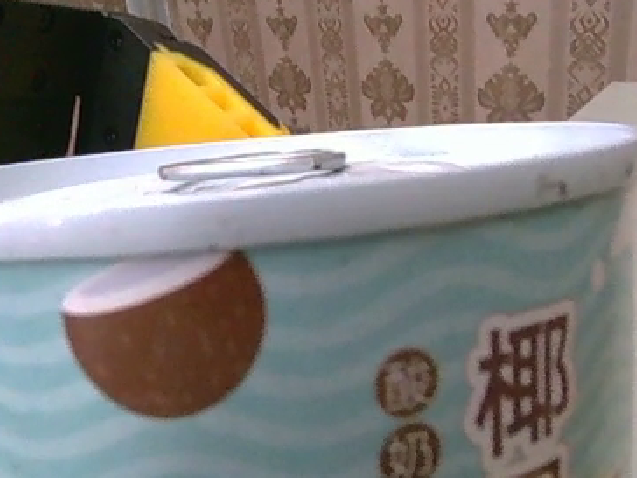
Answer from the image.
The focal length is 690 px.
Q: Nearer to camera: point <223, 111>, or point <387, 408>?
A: point <387, 408>
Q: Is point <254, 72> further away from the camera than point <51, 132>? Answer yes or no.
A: Yes
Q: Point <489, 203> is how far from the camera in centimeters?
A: 4.7
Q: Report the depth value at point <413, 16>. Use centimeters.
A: 71.8
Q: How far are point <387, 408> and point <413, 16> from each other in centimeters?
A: 72.0
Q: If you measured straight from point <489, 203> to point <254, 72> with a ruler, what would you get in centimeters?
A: 87.1
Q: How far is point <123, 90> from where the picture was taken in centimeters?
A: 18.0
